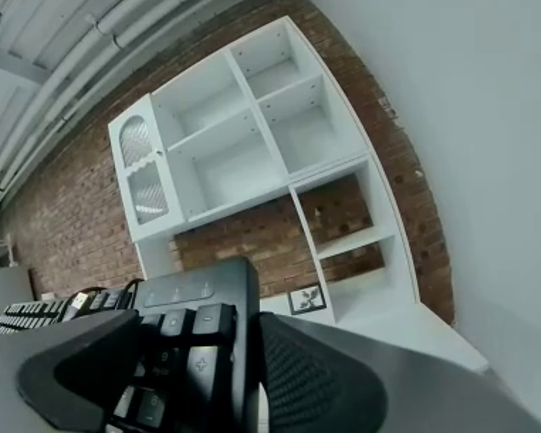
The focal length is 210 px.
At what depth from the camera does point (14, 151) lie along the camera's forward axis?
1140mm

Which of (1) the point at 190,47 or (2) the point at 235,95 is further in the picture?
(1) the point at 190,47

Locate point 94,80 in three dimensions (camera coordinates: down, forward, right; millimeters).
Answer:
(-1028, 1036, -1213)

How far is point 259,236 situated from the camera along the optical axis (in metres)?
1.057

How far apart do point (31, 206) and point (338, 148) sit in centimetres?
291.9

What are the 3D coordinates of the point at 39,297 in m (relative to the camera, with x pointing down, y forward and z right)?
(0.979, 1.393, -2.450)

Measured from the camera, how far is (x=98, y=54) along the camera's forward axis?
35.56 inches

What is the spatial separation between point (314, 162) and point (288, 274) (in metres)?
0.525

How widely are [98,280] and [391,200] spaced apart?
1802 mm

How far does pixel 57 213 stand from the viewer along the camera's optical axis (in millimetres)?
1314

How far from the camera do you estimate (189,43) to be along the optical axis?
3.627 ft

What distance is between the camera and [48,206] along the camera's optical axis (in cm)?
134.1

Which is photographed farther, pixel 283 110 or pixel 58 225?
pixel 58 225

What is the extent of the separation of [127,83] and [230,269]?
71.03 inches

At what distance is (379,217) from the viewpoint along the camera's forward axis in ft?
2.633

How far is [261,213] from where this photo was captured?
105.5 centimetres

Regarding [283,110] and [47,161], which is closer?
[283,110]

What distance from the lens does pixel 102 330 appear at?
0.056 metres

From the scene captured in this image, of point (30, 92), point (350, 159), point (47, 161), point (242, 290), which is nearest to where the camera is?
point (242, 290)

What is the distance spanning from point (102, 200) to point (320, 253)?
4.750ft

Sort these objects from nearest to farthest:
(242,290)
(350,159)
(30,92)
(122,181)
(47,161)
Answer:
(242,290), (350,159), (122,181), (30,92), (47,161)

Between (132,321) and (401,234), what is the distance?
771 mm

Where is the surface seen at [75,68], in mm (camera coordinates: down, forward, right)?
(-1166, 972, -1391)
